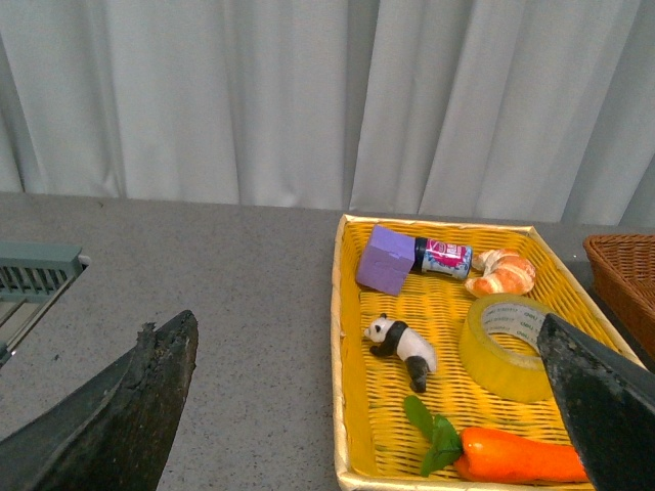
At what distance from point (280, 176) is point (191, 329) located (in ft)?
2.092

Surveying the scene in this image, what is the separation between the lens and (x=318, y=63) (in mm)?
604

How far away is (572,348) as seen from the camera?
0.284ft

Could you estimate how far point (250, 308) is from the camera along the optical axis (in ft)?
1.675

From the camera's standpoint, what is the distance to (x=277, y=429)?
1.233ft

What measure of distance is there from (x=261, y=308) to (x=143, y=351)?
437mm

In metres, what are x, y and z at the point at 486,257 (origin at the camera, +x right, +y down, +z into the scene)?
(0.222, 0.007, 0.567)

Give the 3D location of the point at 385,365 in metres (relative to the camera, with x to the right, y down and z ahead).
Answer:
(0.062, 0.121, 0.434)

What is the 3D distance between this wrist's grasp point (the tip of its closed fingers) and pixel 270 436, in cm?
31.3

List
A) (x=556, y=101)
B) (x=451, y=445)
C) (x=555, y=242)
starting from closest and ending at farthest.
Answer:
(x=451, y=445)
(x=556, y=101)
(x=555, y=242)

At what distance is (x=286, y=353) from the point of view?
0.453m

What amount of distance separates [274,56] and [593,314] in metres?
0.542

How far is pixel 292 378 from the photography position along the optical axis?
0.424 m

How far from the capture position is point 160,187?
0.724 meters

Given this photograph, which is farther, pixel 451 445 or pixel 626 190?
pixel 626 190

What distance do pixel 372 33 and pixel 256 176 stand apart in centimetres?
29.4

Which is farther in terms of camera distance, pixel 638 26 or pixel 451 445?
pixel 638 26

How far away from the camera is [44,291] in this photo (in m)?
0.599

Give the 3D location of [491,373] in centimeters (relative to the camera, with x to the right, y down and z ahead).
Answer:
(16.5, 12.2, 40.6)

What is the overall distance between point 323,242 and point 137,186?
0.359 metres

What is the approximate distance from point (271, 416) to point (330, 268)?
0.249 metres

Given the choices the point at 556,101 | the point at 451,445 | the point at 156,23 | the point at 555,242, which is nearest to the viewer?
the point at 451,445

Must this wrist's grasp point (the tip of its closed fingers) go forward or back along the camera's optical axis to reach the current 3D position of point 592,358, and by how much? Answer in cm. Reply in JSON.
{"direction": "back", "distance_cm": 2.1}

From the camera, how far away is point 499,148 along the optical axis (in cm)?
68.1

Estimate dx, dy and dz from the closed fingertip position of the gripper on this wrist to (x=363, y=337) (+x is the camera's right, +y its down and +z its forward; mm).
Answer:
(32, 79, 368)

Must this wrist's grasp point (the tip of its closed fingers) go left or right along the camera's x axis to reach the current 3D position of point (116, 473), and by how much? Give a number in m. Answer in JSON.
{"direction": "left", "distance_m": 0.046}
